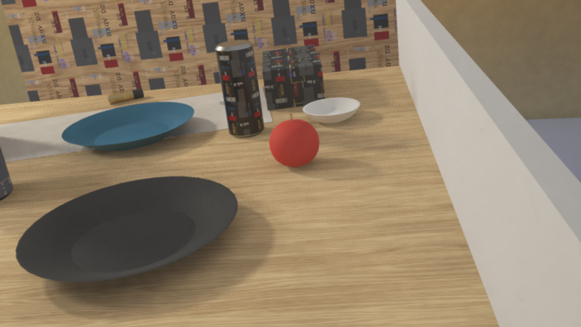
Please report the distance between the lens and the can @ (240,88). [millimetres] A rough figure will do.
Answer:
858 millimeters
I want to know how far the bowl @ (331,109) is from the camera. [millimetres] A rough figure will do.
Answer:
947 millimeters
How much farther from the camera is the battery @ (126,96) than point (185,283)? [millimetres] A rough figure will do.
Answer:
614 millimeters
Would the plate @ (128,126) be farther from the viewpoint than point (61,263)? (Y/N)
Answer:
Y
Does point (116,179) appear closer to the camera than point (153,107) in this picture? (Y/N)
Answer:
Y
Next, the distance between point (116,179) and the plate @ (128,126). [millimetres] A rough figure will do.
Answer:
217 millimeters
